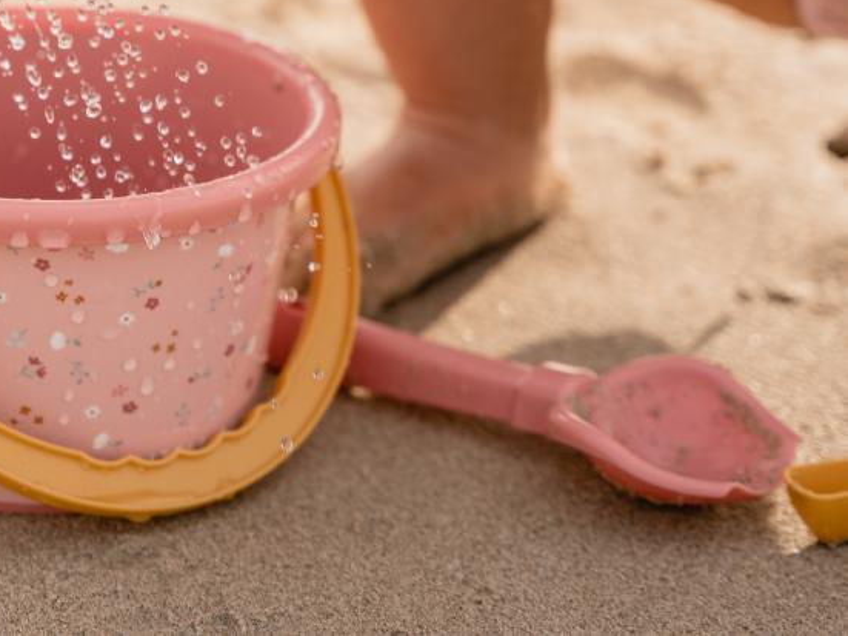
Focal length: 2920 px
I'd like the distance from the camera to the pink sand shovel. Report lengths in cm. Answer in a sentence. I'd say 90.8cm.
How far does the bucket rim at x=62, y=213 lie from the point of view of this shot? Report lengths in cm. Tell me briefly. Depth: 82.4cm.
